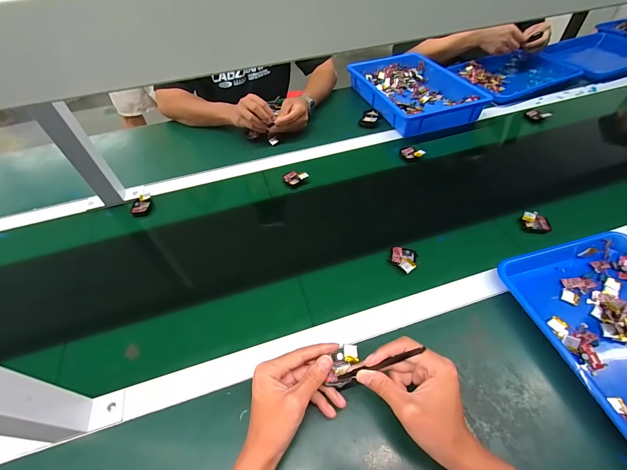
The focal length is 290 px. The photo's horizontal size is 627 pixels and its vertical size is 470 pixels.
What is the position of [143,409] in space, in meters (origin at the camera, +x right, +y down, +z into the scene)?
(-0.219, 0.225, 0.379)

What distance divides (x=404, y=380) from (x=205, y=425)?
0.248 m

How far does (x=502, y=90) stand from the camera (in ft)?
2.819

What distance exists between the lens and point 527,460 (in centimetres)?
33.1

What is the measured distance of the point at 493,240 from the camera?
526 mm

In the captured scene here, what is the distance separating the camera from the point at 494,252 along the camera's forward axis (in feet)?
1.681

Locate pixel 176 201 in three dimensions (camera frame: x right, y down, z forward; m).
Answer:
(-0.299, -0.074, 0.643)

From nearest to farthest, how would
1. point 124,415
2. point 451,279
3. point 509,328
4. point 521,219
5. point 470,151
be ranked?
point 124,415
point 509,328
point 451,279
point 521,219
point 470,151

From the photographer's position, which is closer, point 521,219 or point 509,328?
point 509,328

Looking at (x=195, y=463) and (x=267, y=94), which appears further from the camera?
(x=267, y=94)

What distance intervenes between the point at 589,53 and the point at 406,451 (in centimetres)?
147.4

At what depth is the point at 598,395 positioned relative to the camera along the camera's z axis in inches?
13.42

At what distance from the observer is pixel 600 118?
54.66 inches

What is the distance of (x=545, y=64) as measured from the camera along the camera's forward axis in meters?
0.949

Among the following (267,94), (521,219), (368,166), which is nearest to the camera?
(521,219)

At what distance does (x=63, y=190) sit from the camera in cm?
82.7

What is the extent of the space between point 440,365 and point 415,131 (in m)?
0.588

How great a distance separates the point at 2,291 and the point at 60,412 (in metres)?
0.324

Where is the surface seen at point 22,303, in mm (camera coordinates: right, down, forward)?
(-534, 125, 540)

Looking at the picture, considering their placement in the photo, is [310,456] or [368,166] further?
[368,166]

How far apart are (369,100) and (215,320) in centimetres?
72.2

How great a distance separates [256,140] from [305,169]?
7.49 inches

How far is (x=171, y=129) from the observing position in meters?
0.828
